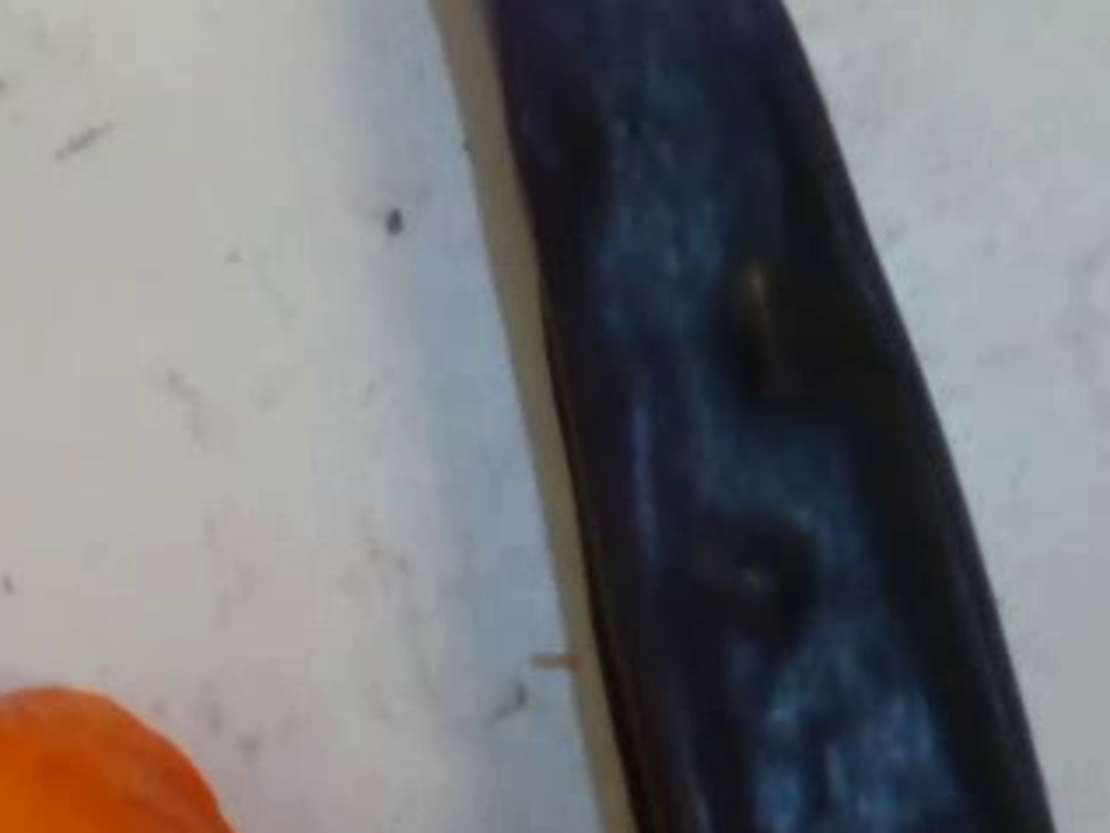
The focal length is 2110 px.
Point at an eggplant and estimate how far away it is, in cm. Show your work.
Position in the image: (810, 691)
Edges: (604, 666), (984, 586)
Apparent size = sqrt((984 - 604)**2 + (666 - 586)**2) = 388 px
True size ~ 3.8 cm
Depth = focal length * true size / apparent size = 2110 * 3.8 / 388 = 20.7 cm
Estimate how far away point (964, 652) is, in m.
0.203
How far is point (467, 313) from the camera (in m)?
0.241
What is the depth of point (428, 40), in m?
0.243
